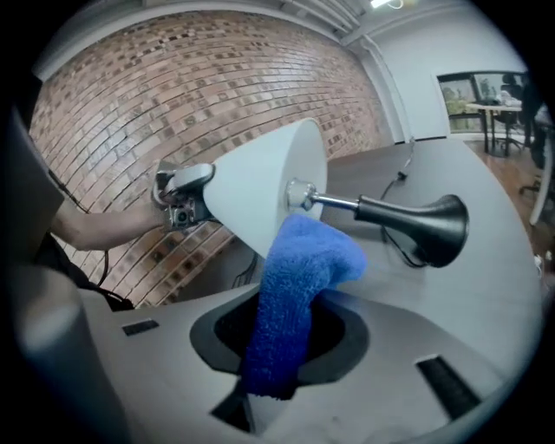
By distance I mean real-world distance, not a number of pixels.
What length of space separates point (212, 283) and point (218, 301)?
40.2 centimetres

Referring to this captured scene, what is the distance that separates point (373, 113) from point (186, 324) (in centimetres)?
273.8

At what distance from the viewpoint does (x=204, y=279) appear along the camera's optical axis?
431 mm

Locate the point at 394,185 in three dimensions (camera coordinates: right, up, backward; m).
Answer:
(0.336, 0.103, -0.298)

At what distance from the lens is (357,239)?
0.244 meters

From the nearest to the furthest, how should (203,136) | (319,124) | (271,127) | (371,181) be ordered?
(371,181) < (203,136) < (271,127) < (319,124)

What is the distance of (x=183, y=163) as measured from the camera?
1.415ft

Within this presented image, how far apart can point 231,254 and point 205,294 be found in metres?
0.173

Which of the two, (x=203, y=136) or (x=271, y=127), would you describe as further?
(x=271, y=127)

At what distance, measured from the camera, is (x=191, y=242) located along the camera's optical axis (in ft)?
1.576

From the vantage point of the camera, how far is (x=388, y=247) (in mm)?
188

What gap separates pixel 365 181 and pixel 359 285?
376 mm

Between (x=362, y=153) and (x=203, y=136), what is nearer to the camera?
(x=203, y=136)

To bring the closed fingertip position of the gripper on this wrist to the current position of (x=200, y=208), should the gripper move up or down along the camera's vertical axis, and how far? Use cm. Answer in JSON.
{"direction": "up", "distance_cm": 7.5}

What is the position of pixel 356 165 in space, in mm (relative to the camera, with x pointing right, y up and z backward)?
(382, 269, -550)

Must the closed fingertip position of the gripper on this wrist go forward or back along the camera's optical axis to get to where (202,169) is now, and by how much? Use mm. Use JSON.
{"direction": "forward", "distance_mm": 65}

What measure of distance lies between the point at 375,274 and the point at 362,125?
1.832 m

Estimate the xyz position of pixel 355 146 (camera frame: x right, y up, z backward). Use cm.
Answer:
(77.3, 74.0, -110.0)

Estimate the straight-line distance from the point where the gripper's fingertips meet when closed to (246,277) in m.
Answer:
0.254

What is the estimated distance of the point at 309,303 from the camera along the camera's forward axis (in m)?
0.077

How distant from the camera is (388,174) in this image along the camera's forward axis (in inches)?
13.90

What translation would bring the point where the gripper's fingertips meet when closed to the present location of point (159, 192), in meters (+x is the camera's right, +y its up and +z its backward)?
(-0.213, 0.105, -0.081)

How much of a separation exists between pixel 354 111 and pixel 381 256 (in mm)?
1714

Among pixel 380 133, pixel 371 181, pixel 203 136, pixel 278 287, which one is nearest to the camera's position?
pixel 278 287

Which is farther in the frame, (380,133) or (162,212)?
(380,133)

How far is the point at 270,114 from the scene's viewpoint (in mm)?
602

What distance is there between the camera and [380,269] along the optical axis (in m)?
0.171
